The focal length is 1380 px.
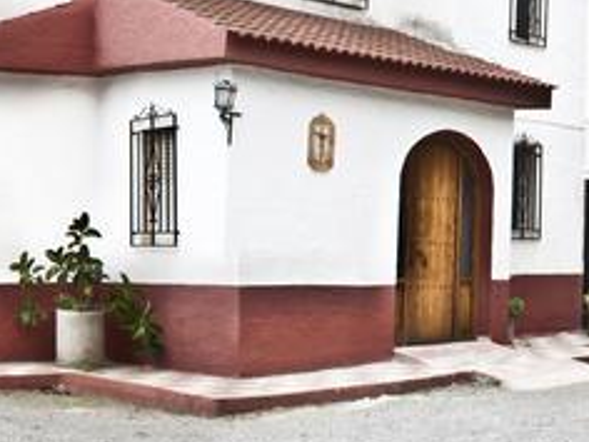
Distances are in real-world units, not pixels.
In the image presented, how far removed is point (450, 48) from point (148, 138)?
5090 millimetres

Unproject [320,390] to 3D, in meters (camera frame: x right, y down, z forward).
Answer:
(0.20, 1.47, 12.25)

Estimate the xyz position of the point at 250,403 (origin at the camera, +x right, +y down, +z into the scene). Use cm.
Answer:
(-39, 152, 1172)

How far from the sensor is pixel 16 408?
38.0ft

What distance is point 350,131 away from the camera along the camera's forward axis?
13896 millimetres

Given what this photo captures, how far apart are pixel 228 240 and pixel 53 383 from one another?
212 centimetres

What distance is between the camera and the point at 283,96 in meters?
13.2

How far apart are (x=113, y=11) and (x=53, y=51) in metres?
0.74

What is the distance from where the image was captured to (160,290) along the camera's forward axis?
13.5 m

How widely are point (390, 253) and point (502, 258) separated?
2.38 meters

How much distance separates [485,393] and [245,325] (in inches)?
90.2

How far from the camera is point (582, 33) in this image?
1984cm

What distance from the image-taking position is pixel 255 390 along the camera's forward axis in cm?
1205

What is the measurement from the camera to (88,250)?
45.6ft

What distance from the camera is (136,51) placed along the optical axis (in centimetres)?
1364

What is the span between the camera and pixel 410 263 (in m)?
15.5

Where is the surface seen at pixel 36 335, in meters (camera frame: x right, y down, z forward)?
(-2.65, 1.16, 13.98)
